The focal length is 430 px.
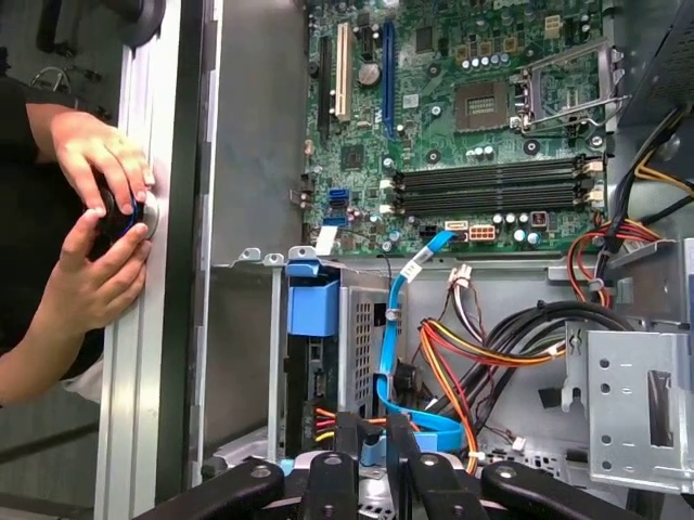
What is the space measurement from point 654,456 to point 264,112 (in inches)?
12.87

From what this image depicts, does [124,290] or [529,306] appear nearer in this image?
[529,306]

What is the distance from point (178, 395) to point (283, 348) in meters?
0.064

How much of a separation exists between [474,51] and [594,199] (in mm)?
156

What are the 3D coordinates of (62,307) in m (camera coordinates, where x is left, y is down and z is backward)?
(0.321, 0.047, -0.479)

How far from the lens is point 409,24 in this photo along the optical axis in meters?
0.371

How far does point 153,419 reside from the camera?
46.7cm

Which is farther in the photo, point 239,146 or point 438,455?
point 239,146

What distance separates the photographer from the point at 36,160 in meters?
0.649

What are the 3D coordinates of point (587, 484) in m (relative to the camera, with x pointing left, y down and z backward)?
(-0.150, 0.137, -0.264)

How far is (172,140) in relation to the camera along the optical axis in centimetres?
25.4

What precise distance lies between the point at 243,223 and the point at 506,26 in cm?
26.0

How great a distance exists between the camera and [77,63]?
1.797m

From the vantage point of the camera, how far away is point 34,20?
1934 millimetres

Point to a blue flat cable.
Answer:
(387,358)

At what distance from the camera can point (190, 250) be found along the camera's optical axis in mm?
244

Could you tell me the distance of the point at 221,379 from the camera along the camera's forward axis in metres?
0.286

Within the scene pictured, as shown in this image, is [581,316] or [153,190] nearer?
[581,316]
